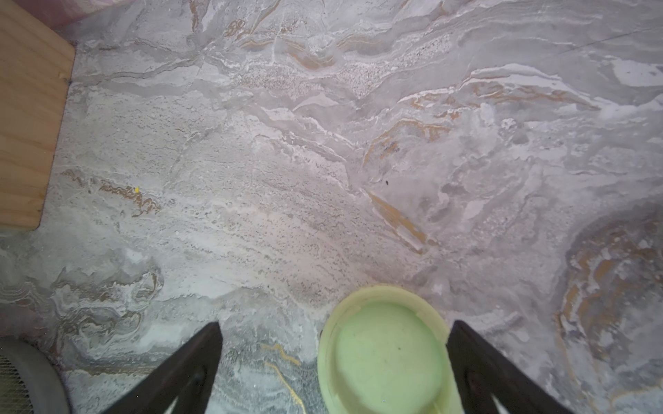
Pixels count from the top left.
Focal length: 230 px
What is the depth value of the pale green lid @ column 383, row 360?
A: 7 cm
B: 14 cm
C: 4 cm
B: 14 cm
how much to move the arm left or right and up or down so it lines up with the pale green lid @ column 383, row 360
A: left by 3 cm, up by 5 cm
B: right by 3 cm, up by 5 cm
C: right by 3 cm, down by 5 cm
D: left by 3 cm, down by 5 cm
C: right by 3 cm, down by 5 cm
